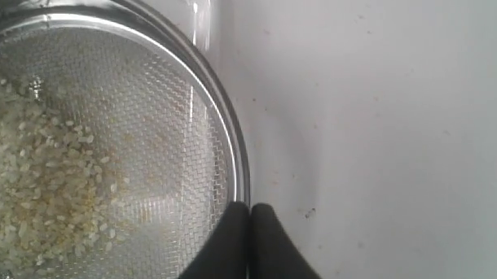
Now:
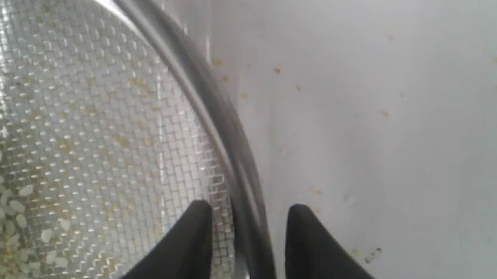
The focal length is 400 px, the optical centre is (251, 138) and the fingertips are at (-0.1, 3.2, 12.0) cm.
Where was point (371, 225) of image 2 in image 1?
[308, 194]
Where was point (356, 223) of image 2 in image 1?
[299, 192]
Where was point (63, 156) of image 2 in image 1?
[124, 143]
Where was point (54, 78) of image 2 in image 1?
[125, 97]
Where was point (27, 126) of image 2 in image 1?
[105, 125]
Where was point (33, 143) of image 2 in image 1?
[107, 135]
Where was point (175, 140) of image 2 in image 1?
[192, 136]
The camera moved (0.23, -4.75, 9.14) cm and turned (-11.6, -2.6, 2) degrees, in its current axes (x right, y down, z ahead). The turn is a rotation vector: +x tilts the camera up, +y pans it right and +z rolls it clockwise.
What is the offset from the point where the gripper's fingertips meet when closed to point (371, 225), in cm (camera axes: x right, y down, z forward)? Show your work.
In image 1: (308, 194)
Lens distortion: small
Without the rotation = (308, 194) rotated by (11.6, 2.6, -2) degrees = (327, 110)
Shift in y = 110 - 225 = -115 px
Pixels from centre = 110 - 138 = -28 px
Depth = (focal length × move down - pixels from centre × move ahead) / shift = (400 × (-4.75) - (-28) × 9.14) / (-115) = (-1900 - (-255.92)) / (-115) = -1644.08 / (-115) = 14.3 cm
Right of the camera = (x - centre x) × depth / focal length = (371 - 251) × 14.3 / 400 = 4.3 cm
Down from the camera = (y - centre y) × depth / focal length = (225 - 138) × 14.3 / 400 = 3.1 cm
Offset = (right, down, depth) - fingertips = (4.3, 3.1, 14.3) - (-0.1, 3.2, 12.0) = (4.4, -0.1, 2.3) cm
Would closing now pinch that exact spot? no
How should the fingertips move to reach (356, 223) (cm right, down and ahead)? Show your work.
In image 1: (299, 192)
Lens distortion: small
Without the rotation = (299, 192) rotated by (11.6, 2.6, -2) degrees = (318, 109)
Shift in y = 109 - 223 = -114 px
Pixels from centre = 109 - 138 = -29 px
Depth = (focal length × move down - pixels from centre × move ahead) / shift = (400 × (-4.75) - (-29) × 9.14) / (-114) = (-1900 - (-265.06)) / (-114) = -1634.94 / (-114) = 14.3 cm
Right of the camera = (x - centre x) × depth / focal length = (356 - 251) × 14.3 / 400 = 3.8 cm
Down from the camera = (y - centre y) × depth / focal length = (223 - 138) × 14.3 / 400 = 3.0 cm
Offset = (right, down, depth) - fingertips = (3.8, 3.0, 14.3) - (-0.1, 3.2, 12.0) = (3.9, -0.2, 2.3) cm
Would closing now pinch that exact spot? no
